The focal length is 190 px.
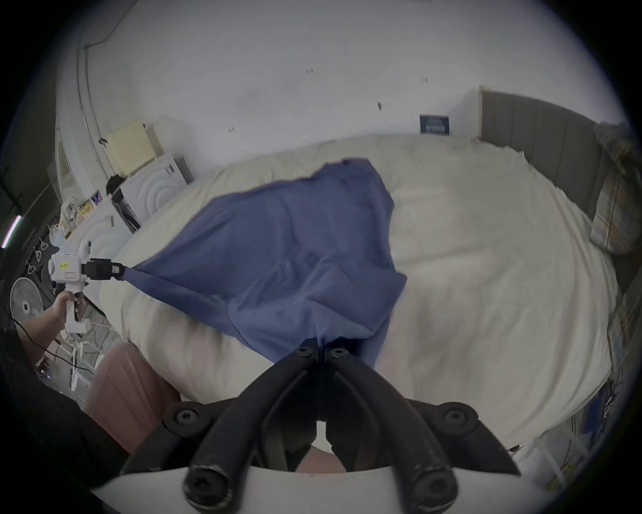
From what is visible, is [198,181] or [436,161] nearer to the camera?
[436,161]

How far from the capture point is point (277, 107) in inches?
35.42

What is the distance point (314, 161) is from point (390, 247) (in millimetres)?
534

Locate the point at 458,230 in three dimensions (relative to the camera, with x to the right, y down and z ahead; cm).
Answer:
(23.6, -4.5, 26.9)

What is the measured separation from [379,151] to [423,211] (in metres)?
0.427

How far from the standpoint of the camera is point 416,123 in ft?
2.629

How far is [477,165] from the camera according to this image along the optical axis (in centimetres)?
39.8

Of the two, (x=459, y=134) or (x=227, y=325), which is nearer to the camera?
(x=227, y=325)

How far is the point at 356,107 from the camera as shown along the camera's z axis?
0.828 meters

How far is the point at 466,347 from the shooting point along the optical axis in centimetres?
15.7

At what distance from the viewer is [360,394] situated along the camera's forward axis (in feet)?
0.197

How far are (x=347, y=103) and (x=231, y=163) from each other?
34.68 inches

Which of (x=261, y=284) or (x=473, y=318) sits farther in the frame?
(x=261, y=284)

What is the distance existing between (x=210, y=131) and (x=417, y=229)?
153.2 centimetres

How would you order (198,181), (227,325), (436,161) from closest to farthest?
(227,325)
(436,161)
(198,181)

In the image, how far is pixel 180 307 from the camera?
0.256 metres

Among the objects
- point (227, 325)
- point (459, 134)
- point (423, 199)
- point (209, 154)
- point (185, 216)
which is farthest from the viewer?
point (209, 154)

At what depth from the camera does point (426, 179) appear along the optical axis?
398 mm

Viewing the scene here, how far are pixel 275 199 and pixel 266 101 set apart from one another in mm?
932

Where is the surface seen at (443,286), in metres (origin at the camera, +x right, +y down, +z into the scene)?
(0.163, 0.039, 0.216)

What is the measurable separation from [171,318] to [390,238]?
0.430 m

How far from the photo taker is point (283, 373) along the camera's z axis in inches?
2.86

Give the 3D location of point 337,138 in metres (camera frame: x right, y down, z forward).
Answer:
(0.100, -0.705, 0.984)
